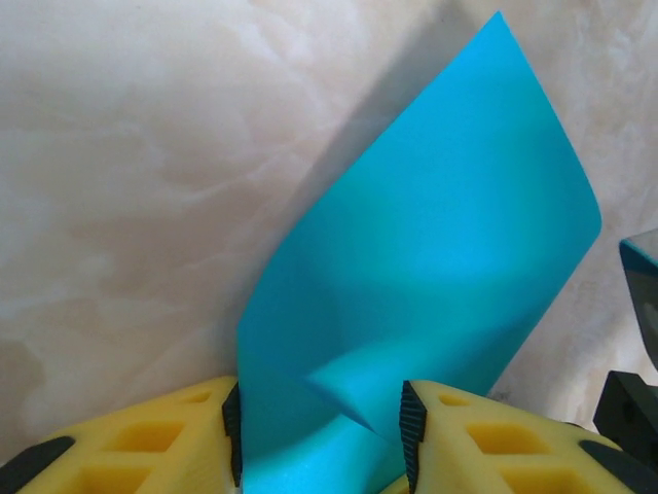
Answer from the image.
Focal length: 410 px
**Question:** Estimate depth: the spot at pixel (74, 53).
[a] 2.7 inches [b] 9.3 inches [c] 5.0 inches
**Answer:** a

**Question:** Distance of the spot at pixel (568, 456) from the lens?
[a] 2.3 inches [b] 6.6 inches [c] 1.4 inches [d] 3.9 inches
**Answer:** a

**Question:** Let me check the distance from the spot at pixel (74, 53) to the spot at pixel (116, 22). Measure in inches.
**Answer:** 0.4 inches

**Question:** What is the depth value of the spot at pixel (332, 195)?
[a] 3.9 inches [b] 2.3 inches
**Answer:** a

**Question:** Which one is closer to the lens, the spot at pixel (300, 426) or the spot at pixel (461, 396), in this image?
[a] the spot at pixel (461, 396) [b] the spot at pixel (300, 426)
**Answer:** a

